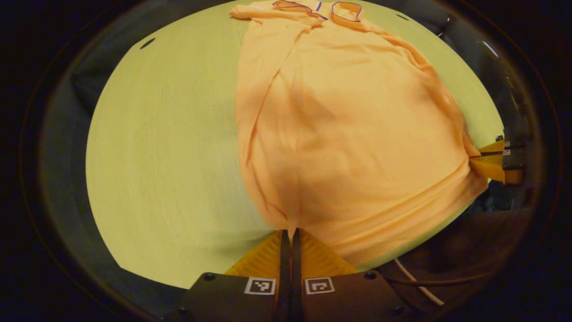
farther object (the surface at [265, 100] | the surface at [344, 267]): The surface at [265, 100].
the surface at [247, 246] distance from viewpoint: 12.1 centimetres.
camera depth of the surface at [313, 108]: 13.6 centimetres.
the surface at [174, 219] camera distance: 12.3 centimetres.
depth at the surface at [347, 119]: 13.5 centimetres.
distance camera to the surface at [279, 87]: 13.8 centimetres.
